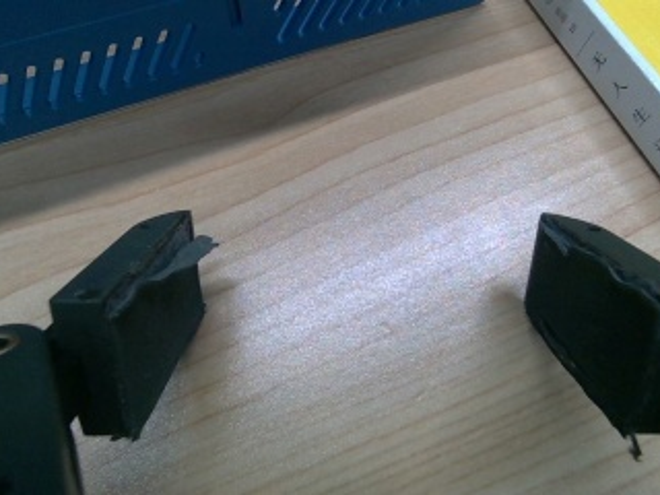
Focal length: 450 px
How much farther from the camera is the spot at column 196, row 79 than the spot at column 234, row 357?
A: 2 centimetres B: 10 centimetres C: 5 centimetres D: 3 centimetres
D: 3 centimetres
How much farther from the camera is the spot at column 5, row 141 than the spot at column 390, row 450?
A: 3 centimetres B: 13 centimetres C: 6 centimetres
A: 3 centimetres
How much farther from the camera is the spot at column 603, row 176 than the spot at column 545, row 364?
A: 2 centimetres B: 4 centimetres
A: 2 centimetres
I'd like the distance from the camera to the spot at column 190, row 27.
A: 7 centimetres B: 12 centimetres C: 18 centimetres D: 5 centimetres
B: 12 centimetres
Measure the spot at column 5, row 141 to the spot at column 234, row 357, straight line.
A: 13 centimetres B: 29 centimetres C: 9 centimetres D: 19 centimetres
C: 9 centimetres
